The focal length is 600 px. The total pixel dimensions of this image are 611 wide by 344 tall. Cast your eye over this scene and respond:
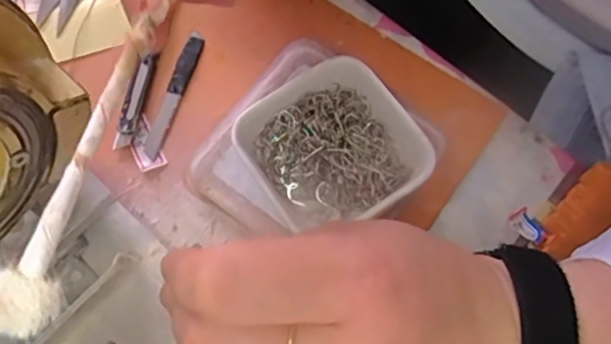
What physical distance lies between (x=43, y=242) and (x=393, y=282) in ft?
0.307

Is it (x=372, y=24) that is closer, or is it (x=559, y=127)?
(x=372, y=24)

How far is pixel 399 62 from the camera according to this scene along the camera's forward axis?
34.7 cm

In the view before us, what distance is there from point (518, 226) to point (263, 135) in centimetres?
14.3

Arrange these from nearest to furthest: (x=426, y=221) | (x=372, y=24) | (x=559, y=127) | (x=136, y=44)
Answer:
(x=136, y=44) < (x=426, y=221) < (x=372, y=24) < (x=559, y=127)

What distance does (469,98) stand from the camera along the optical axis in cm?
34.1

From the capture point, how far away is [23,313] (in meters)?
0.148

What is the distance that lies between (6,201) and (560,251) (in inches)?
9.89

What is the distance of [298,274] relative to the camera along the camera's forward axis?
0.513 feet

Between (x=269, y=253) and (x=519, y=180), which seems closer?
(x=269, y=253)

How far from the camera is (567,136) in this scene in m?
0.399

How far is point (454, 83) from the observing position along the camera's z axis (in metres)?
0.343

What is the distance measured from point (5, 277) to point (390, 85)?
0.790 ft

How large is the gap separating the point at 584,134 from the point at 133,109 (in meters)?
0.287

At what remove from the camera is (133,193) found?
326mm

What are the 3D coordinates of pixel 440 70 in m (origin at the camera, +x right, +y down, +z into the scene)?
(0.078, -0.058, 0.345)

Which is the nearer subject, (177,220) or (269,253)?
(269,253)

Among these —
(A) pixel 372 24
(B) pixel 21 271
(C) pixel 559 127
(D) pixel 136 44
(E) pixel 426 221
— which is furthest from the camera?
(C) pixel 559 127

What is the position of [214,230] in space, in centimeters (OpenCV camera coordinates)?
(-4.8, 3.1, 31.7)

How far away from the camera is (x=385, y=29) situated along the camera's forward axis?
357 mm

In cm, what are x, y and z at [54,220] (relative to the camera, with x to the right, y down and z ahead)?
(-6.6, 1.3, 15.6)

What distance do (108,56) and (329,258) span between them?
0.247m

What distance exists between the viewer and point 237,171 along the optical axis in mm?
326
